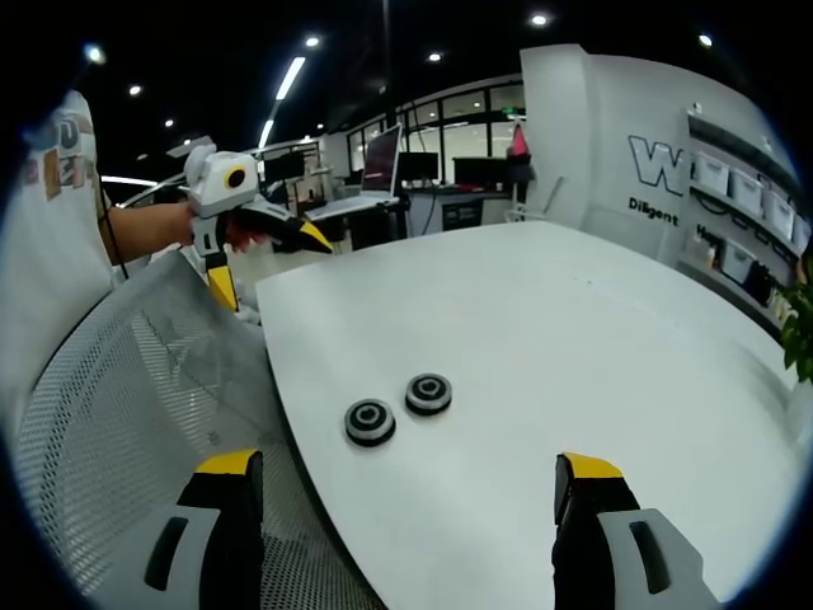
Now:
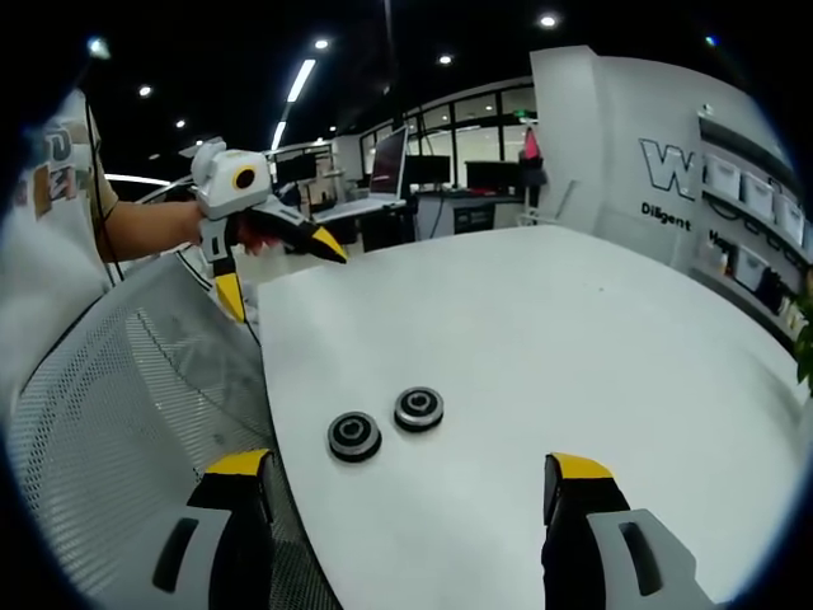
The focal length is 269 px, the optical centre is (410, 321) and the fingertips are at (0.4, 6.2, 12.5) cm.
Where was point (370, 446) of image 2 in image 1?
[386, 431]
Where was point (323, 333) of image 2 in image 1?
[323, 327]
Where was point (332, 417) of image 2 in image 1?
[348, 404]
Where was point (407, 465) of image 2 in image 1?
[421, 450]
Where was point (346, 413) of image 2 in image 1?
[361, 400]
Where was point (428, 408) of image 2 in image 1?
[438, 393]
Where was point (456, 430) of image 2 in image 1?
[465, 415]
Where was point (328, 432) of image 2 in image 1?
[344, 418]
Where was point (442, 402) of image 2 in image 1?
[450, 387]
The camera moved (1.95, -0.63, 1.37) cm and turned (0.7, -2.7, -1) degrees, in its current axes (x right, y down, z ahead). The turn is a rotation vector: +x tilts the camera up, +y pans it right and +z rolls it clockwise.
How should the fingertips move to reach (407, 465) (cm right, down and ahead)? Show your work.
Same point in image 1: (421, 450)
Lens distortion: small
Without the rotation = (421, 450) rotated by (-0.7, 2.7, 1) degrees = (432, 455)
Disparity in x = 432 - 407 = 25 px
Pixels from centre = 432 - 410 = 22 px
Depth = (focal length · move right - pixels from centre · move ahead) / disparity = (269 · 1.95 - 22 · 1.37) / 25 = (524.55 - 30.14) / 25 = 494.41 / 25 = 19.8 cm
Right of the camera ≈ -0.2 cm
Down from the camera ≈ 11.8 cm
From the fingertips = (right, down, depth) - fingertips = (-0.2, 11.8, 19.8) - (0.4, 6.2, 12.5) = (-0.6, 5.6, 7.3) cm
Between the fingers? no
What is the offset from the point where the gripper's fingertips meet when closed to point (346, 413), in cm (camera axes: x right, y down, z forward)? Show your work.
Same point in image 1: (361, 400)
Lens distortion: too large to triangulate
Depth ≈ 21.5 cm
Right of the camera ≈ -5.4 cm
Down from the camera ≈ 7.8 cm
From the fingertips = (right, down, depth) - fingertips = (-5.4, 7.8, 21.5) - (0.4, 6.2, 12.5) = (-5.8, 1.6, 9.0) cm
Between the fingers? no
